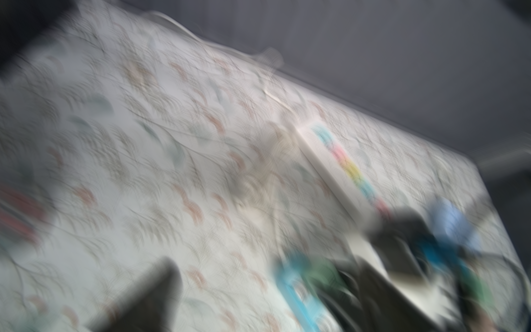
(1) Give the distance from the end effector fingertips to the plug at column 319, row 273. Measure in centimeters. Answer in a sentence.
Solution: The straight-line distance between the gripper tips and the plug at column 319, row 273 is 15.2 cm.
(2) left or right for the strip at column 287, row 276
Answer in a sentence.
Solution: With respect to the fingers, the strip at column 287, row 276 is located on the right.
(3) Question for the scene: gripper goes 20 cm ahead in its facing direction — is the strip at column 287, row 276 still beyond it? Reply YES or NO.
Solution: NO
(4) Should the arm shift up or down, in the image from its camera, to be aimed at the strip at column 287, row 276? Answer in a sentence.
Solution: In the wrist camera frame, the gripper points at the strip at column 287, row 276 by going down.
